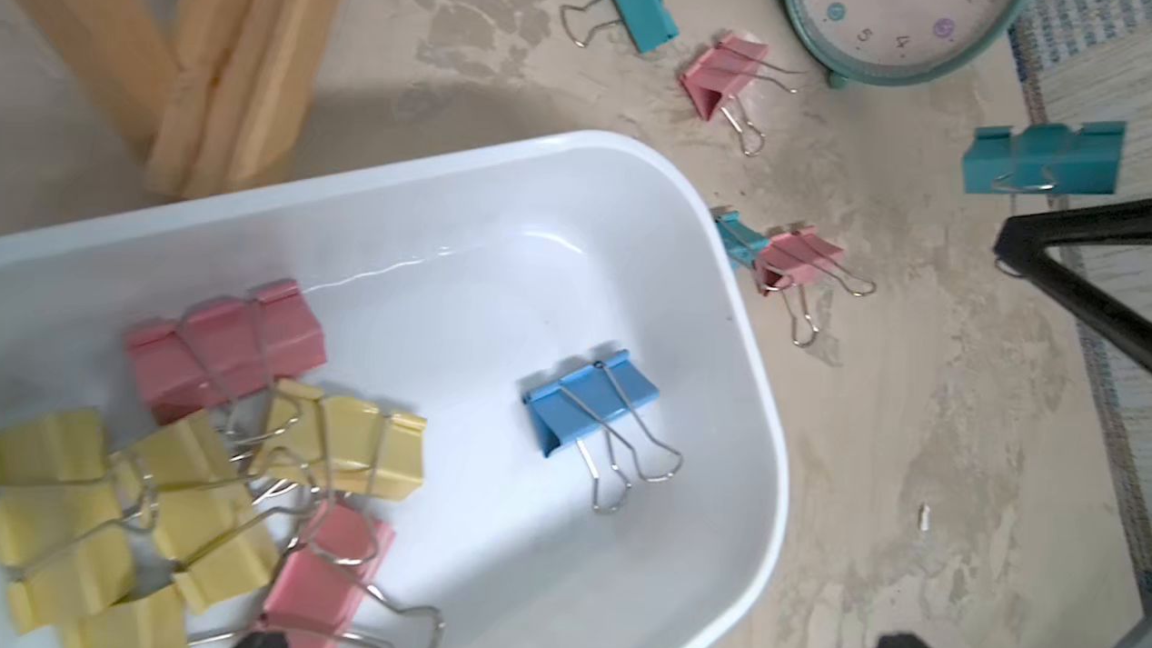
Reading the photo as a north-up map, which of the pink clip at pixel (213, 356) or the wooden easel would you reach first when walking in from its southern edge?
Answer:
the pink clip
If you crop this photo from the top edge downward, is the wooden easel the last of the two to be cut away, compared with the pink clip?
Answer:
no
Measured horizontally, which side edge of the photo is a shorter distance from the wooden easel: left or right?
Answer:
left
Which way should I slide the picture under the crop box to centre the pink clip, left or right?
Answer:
right
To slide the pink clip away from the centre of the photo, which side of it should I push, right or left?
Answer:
right
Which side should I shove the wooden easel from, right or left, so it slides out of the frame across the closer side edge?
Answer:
right
